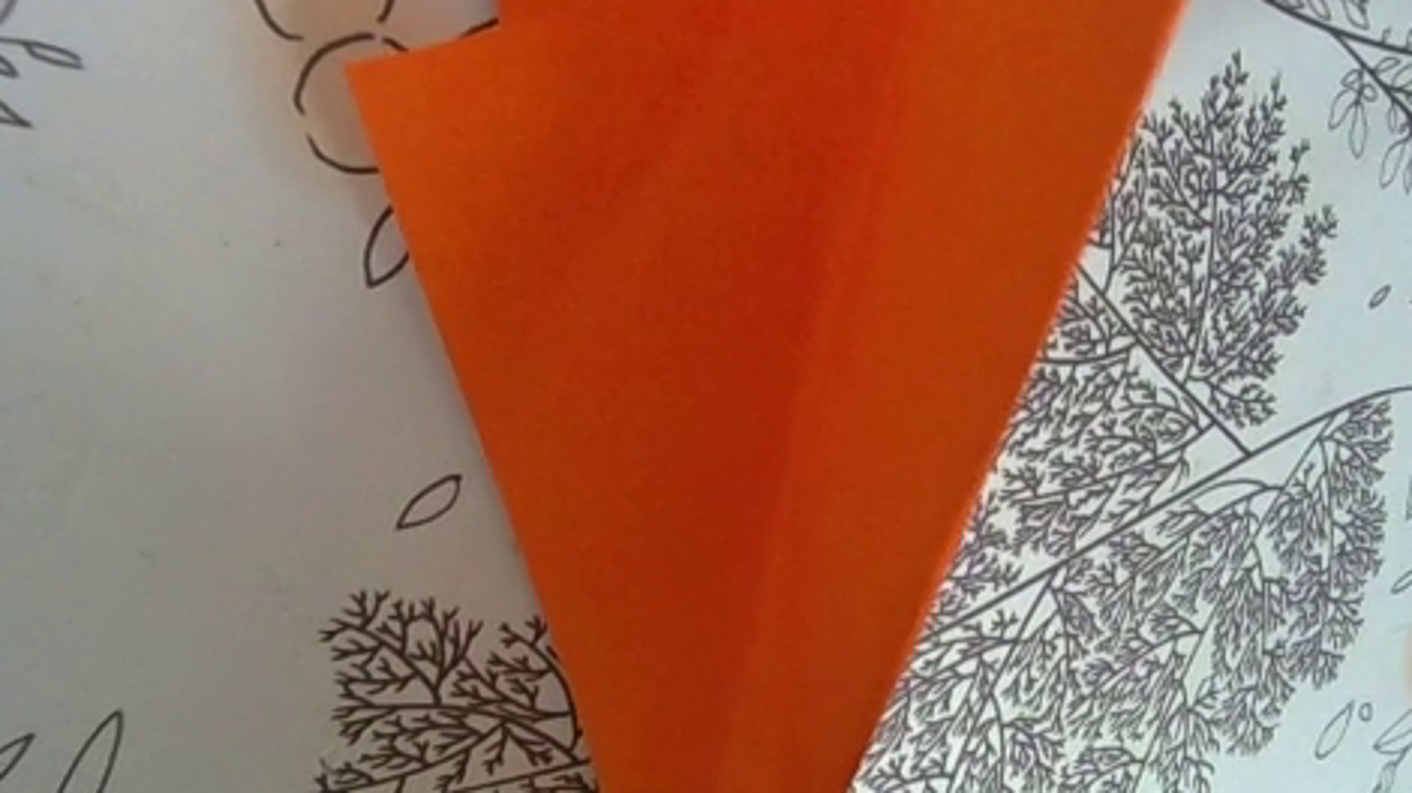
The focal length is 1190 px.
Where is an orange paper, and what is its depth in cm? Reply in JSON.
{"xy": [752, 196], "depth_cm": 9.1}
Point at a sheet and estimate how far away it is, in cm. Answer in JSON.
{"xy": [190, 716], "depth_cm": 8.4}
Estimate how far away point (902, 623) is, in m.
0.083
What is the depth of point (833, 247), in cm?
9.5
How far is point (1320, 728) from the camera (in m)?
0.155
